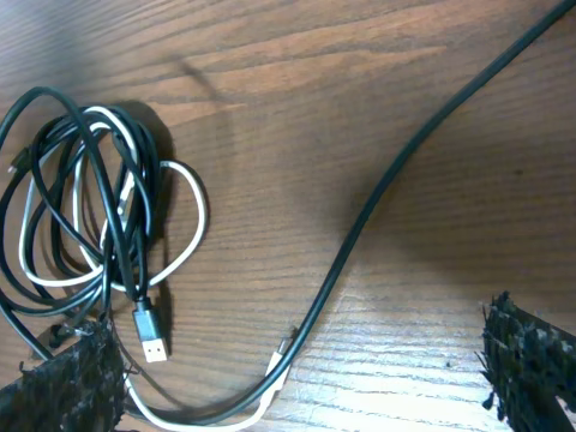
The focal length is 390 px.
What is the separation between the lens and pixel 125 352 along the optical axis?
22.3cm

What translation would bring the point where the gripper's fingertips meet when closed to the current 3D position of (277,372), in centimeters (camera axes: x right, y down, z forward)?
(-0.5, 3.5, 7.9)

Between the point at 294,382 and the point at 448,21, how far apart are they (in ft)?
0.559

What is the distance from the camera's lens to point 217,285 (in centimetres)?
20.0

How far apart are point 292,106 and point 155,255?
113mm

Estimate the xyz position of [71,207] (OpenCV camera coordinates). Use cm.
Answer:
(-14.8, -0.6, 26.5)

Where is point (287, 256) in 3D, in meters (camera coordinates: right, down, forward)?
(0.000, 0.019, 0.184)

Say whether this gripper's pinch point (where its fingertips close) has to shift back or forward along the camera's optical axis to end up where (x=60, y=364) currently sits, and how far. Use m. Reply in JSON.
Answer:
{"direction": "back", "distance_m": 0.020}

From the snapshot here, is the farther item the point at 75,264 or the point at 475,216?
the point at 75,264

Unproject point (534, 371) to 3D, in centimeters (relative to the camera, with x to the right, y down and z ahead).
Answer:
(4.7, 3.0, 7.4)

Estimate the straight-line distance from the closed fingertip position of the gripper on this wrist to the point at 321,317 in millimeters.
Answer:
79

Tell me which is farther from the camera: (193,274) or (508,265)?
(193,274)

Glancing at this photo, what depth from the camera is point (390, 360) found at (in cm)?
15.6

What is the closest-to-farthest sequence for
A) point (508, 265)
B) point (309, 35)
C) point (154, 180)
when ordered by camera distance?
point (508, 265)
point (309, 35)
point (154, 180)

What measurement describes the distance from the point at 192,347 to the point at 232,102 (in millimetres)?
132

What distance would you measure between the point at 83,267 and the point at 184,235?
3.37 inches

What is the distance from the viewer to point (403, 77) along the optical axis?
0.169 metres

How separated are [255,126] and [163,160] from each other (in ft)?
0.203

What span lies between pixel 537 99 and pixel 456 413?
121 millimetres

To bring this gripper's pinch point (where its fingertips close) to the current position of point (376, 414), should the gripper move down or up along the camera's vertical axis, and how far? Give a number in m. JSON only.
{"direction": "down", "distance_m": 0.045}

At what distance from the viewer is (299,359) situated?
174mm

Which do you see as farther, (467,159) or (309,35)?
(309,35)

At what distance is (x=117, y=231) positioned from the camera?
19.9cm

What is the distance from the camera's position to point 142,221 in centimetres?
21.5

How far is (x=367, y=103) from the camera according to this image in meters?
0.176

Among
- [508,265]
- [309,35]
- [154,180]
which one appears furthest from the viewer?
[154,180]

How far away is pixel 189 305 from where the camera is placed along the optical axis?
207 millimetres
